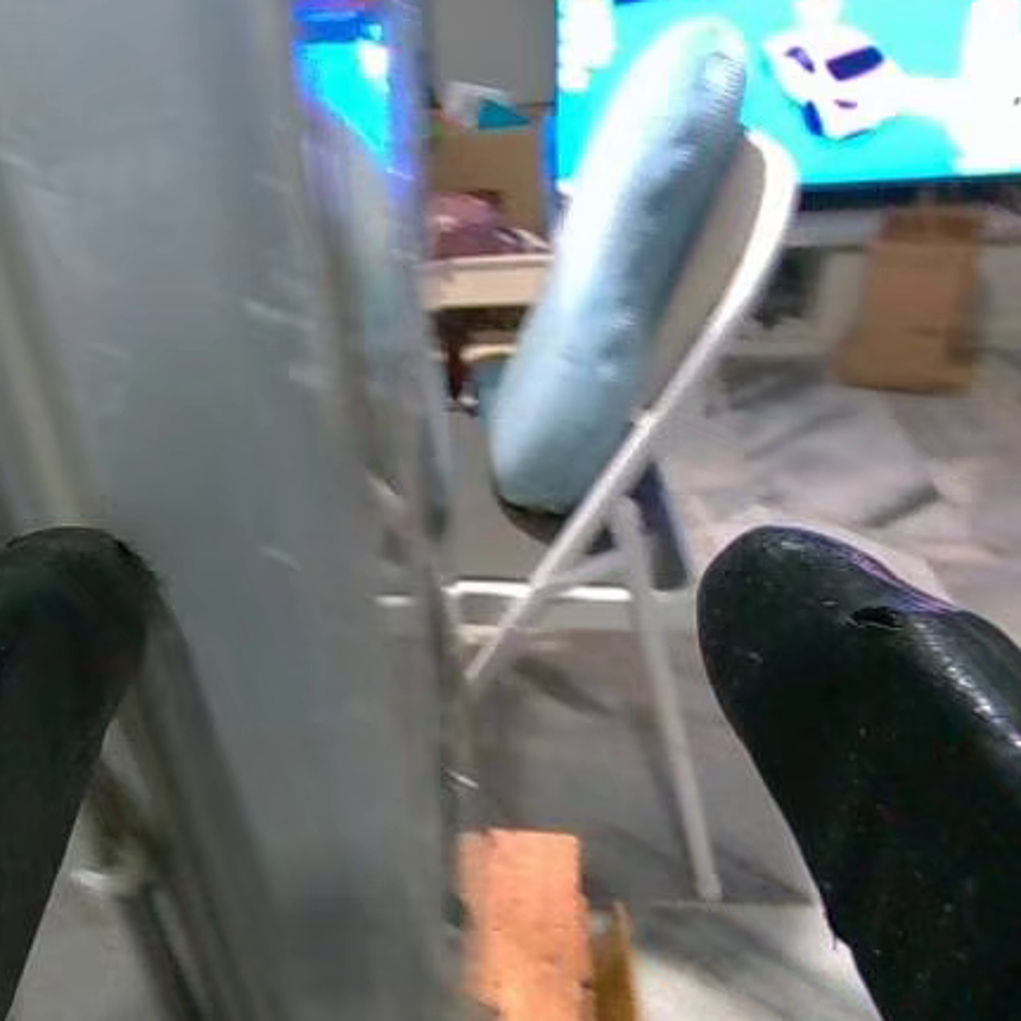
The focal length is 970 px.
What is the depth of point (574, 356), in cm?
84.1
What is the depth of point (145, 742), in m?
0.112
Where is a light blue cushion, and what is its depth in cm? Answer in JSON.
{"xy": [562, 403], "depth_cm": 85.0}
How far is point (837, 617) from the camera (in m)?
0.082
